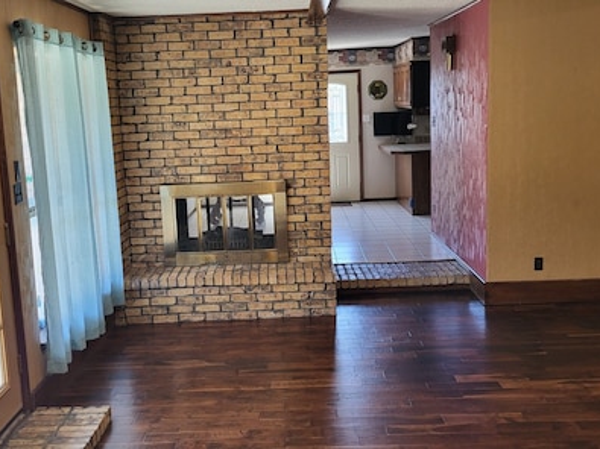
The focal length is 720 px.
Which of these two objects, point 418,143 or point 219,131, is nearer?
point 219,131

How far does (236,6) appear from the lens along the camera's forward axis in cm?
502

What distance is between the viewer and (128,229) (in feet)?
18.4

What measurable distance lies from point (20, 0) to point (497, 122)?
3397 mm

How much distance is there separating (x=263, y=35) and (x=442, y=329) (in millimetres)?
2512

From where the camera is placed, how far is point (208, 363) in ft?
14.9

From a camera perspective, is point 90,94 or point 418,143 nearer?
point 90,94

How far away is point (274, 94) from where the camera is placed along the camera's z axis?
548cm

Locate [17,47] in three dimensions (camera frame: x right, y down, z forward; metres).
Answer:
(-1.41, -0.88, 3.52)

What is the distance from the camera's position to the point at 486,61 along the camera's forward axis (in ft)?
17.6

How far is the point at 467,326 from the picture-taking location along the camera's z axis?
202 inches

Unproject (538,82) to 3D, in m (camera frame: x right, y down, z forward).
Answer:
(1.72, -1.03, 5.35)

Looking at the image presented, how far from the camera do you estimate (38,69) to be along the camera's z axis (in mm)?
3618

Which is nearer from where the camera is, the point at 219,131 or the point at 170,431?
the point at 170,431

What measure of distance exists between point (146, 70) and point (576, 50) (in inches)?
124

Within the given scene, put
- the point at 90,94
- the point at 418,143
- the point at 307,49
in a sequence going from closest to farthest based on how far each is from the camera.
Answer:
the point at 90,94 < the point at 307,49 < the point at 418,143

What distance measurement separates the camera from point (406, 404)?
152 inches

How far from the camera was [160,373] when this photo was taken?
4.38 m

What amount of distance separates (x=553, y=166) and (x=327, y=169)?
65.6 inches

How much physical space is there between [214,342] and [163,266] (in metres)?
1.01

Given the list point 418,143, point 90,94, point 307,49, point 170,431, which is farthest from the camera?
point 418,143

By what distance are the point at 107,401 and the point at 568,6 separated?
4.12m

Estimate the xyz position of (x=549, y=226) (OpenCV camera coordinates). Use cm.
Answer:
(187, 2, 555)
